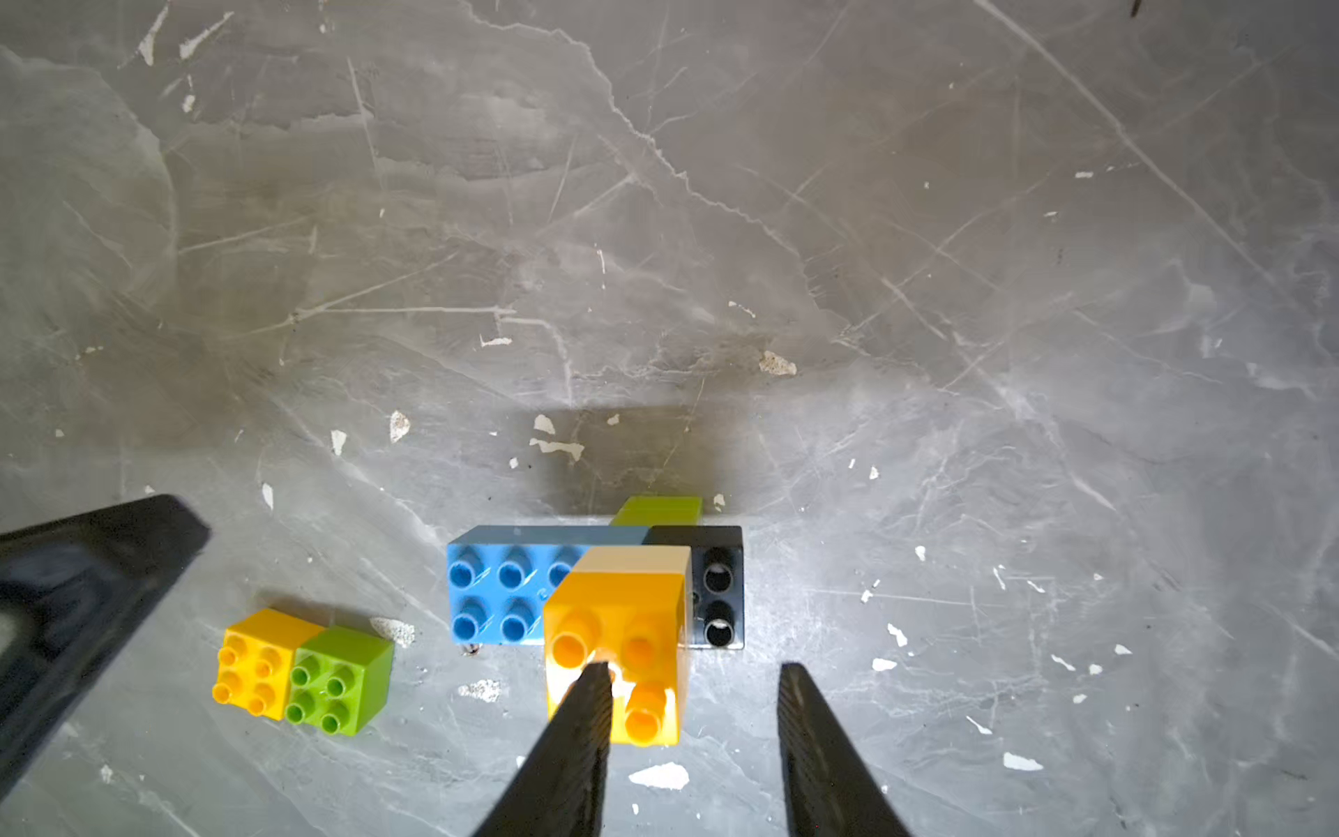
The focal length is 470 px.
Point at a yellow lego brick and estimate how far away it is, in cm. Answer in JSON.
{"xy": [262, 640], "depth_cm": 20.6}
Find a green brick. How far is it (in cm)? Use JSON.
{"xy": [341, 664], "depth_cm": 20.5}
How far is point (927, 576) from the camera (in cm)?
19.9
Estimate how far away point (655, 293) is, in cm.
19.8
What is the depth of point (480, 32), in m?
0.195
